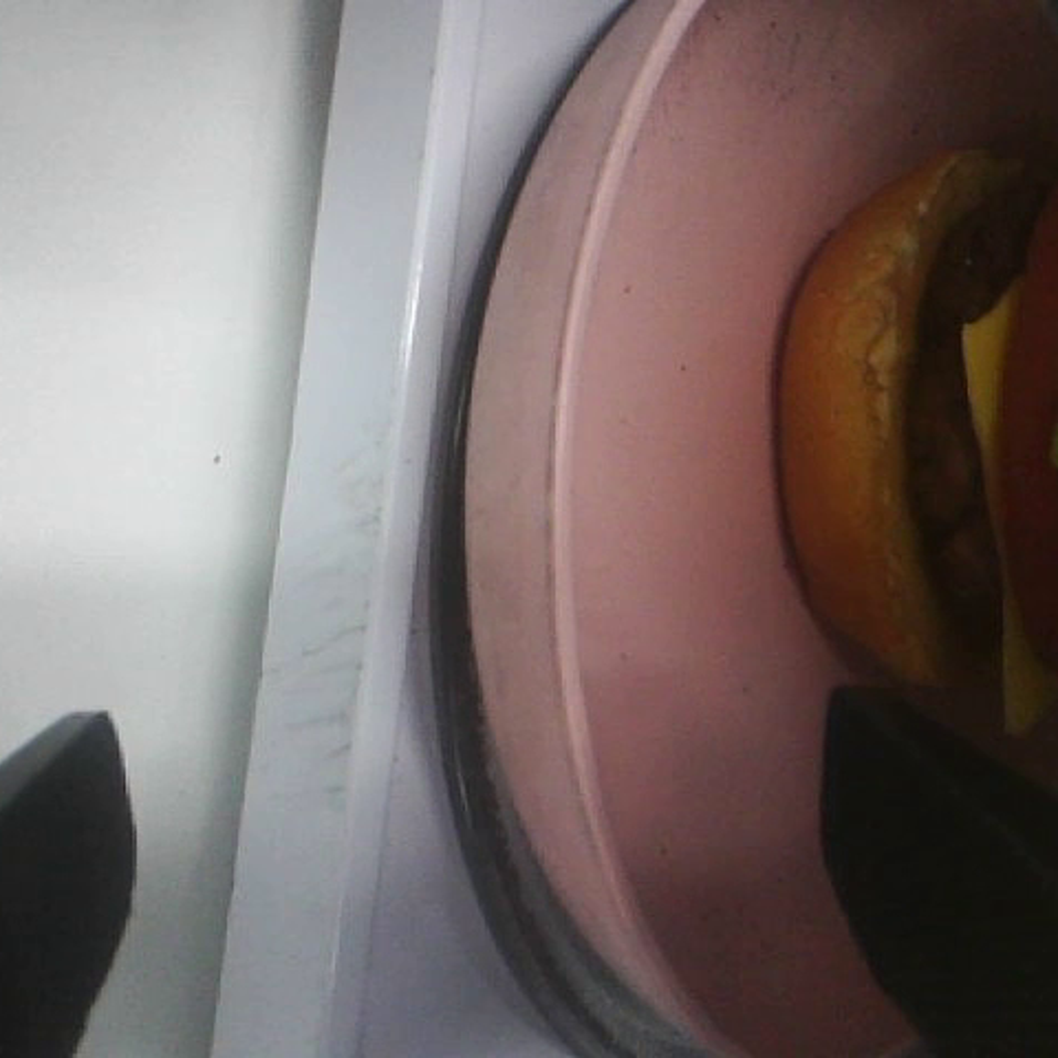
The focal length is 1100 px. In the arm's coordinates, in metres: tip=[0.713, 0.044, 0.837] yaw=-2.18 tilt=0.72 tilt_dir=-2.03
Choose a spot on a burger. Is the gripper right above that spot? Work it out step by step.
Burger: pixel (973, 369)
Spot straight below the gripper: (98, 565)
Offset right in the picture ≈ 0.108 m
Offset up in the picture ≈ 0.034 m
Picture right, in the arm's axes = (cos(yaw), sin(yaw)) = (cos(-2.18), sin(-2.18)) = (-0.572, -0.820)
Picture up, in the arm's axes = (-sin(yaw), cos(yaw)) = (0.820, -0.572)
Move = offset right × picture right + offset up × picture up = 0.108 × (-0.572, -0.820) + 0.034 × (0.820, -0.572) = (-0.034, -0.108) m
Goal = tip + move = (0.713, 0.044) + (-0.034, -0.108) = (0.679, -0.064) m
Distance to move = √((-0.034)² + (-0.108)²) = 0.113 m
Lined up (within 0.02 m)? 0.113 ≥ 0.02, so no
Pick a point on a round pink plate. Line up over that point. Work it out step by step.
Round pink plate: pixel (660, 671)
Spot straight below the gripper: (98, 565)
Offset right in the picture ≈ 0.075 m
Offset up in the picture ≈ -0.021 m
Picture right, in the arm's axes = (cos(yaw), sin(yaw)) = (cos(-2.18), sin(-2.18)) = (-0.572, -0.820)
Picture up, in the arm's axes = (-sin(yaw), cos(yaw)) = (0.820, -0.572)
Move = offset right × picture right + offset up × picture up = 0.075 × (-0.572, -0.820) + (-0.021) × (0.820, -0.572) = (-0.060, -0.049) m
Goal = tip + move = (0.713, 0.044) + (-0.060, -0.049) = (0.653, -0.005) m
Distance to move = √((-0.060)² + (-0.049)²) = 0.077 m
Lined up before the move (within 0.02 m)? 0.077 ≥ 0.02, so no
